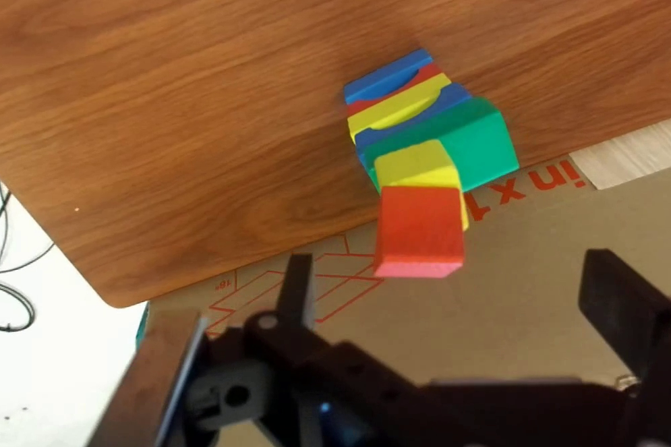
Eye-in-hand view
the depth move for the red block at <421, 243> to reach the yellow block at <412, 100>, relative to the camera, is farther
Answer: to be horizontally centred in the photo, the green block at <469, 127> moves left.
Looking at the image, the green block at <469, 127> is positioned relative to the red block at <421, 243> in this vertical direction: up.
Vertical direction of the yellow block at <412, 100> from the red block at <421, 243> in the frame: up
